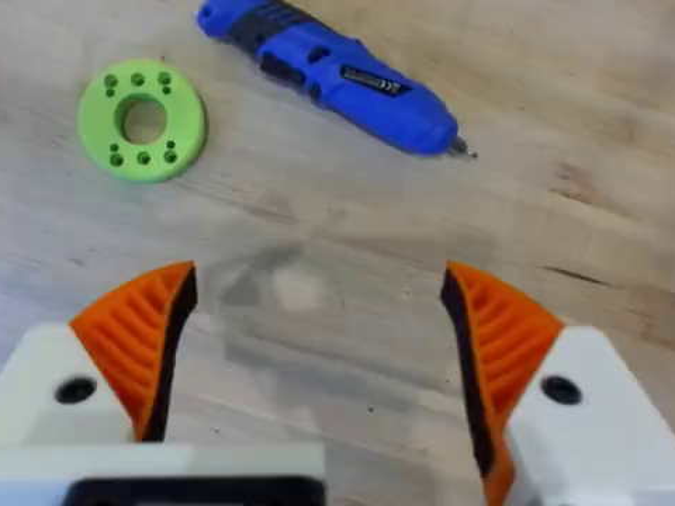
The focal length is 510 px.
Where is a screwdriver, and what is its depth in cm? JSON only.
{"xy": [377, 99], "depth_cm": 36.7}
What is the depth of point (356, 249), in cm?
42.6
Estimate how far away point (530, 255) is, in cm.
44.1
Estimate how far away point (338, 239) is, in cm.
42.4
